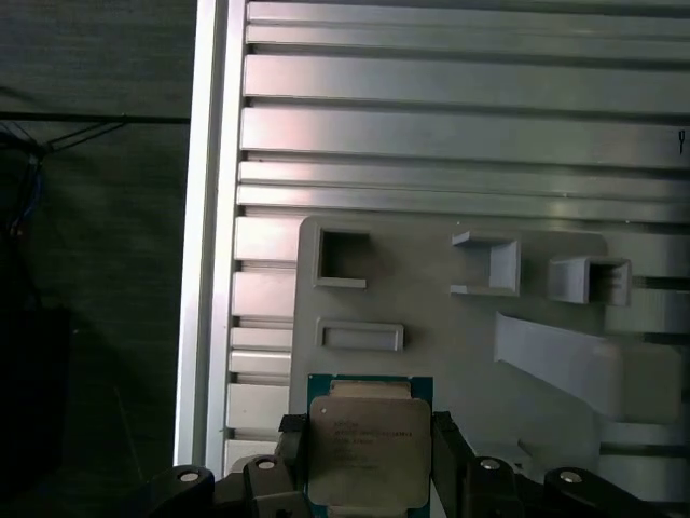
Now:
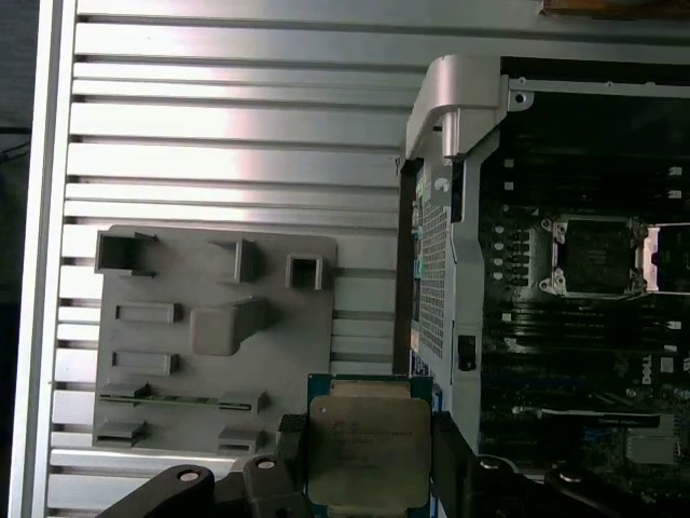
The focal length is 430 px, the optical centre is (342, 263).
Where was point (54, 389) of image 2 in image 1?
[226, 438]
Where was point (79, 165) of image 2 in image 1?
[258, 137]
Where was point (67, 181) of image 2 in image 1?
[240, 159]
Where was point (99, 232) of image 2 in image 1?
[318, 226]
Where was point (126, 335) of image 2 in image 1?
[331, 366]
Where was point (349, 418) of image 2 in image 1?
moved
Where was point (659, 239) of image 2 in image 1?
out of view
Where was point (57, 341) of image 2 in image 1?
[230, 374]
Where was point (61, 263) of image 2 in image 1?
[234, 269]
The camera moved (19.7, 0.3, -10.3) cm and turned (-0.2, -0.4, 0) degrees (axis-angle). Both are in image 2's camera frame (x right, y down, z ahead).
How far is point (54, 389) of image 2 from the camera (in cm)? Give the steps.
Match in image 1: (226, 438)
Lens distortion: small
With the camera's turn undone = (226, 438) rotated by (0.2, 0.4, 0) degrees = (229, 436)
Shift in x = 229 - 54 = 175 px
Pixels from centre = 229 - 342 = -113 px
Depth = (focal length * move right - pixels from centre * move ahead) / shift = (430 * 19.7 - (-113) * (-10.3)) / 175 = (8471 - 1163.9) / 175 = 7307.1 / 175 = 41.8 cm
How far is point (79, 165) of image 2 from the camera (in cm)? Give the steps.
Match in image 1: (258, 137)
Lens distortion: small
With the camera's turn undone = (258, 137) rotated by (0.2, 0.4, 0) degrees = (261, 136)
Shift in x = 261 - 79 = 182 px
Pixels from centre = 261 - 342 = -81 px
Depth = (focal length * move right - pixels from centre * move ahead) / shift = (430 * 19.7 - (-81) * (-10.3)) / 182 = (8471 - 834.3) / 182 = 7636.7 / 182 = 42.0 cm
